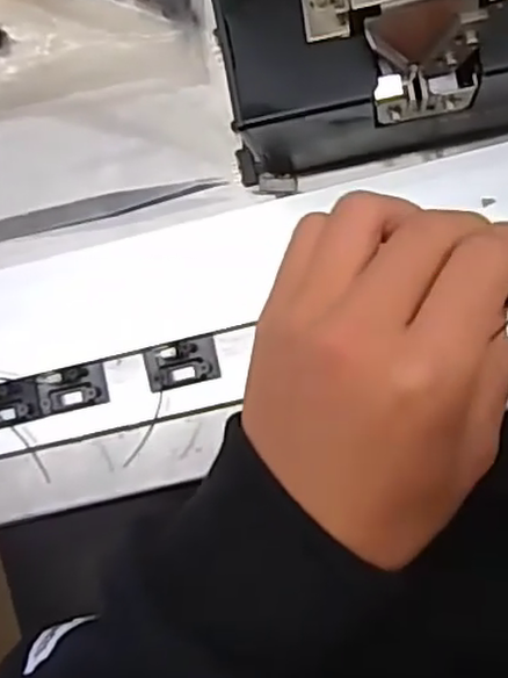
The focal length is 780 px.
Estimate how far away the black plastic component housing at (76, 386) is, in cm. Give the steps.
Edge pixels: (38, 395), (106, 380)
Actual size: about 2.9 cm
Apparent size = sqrt((106 - 38)^2 + (395 - 380)^2) = 70 px
Distance from the camera = focal length * actual size / apparent size = 780 * 2.9 / 70 = 32.3 cm
